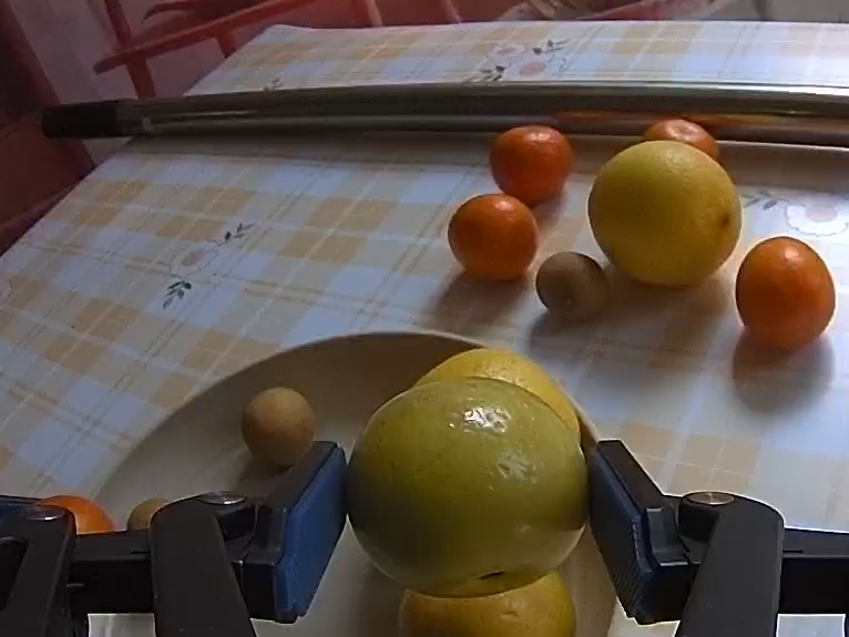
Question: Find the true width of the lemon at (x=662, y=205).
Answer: Maybe 5.7cm.

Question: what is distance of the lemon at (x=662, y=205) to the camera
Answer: It's 29.1cm away.

